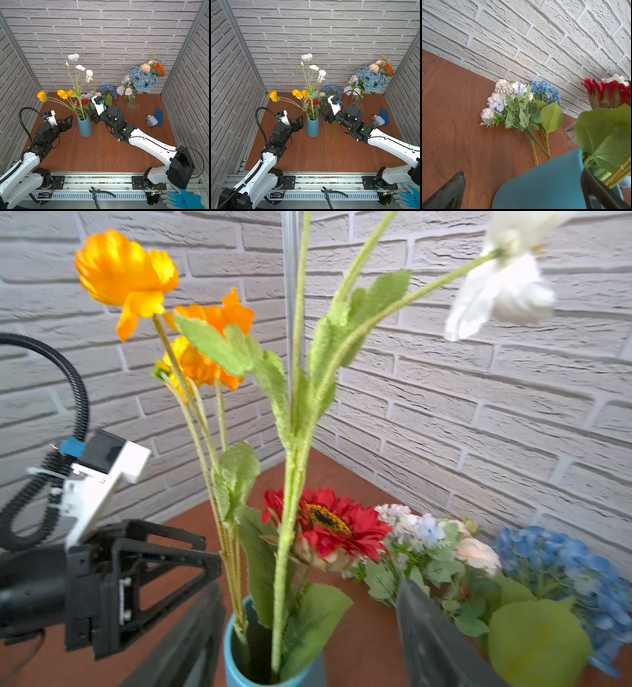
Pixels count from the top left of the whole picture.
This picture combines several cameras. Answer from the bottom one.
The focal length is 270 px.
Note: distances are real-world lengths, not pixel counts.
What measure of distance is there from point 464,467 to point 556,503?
0.147m

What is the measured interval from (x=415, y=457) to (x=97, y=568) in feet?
1.881

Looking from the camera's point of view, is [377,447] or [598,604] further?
[377,447]

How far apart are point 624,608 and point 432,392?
0.396m

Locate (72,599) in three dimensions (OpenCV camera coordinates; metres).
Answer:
(-0.165, 0.095, 0.179)

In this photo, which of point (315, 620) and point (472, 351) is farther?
point (472, 351)

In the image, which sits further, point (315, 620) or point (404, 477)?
point (404, 477)

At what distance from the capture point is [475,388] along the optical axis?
0.480 meters

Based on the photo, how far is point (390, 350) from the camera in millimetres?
573

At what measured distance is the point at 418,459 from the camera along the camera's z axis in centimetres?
60.8

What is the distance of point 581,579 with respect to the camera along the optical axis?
377mm

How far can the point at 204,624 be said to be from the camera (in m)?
0.080

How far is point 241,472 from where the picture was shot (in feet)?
0.546

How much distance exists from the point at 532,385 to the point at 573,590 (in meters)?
0.279

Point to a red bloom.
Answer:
(336, 529)

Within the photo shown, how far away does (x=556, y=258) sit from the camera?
355 mm

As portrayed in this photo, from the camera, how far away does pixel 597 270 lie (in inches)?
13.15

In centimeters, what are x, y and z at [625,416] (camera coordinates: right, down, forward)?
(39.2, -3.9, 34.0)
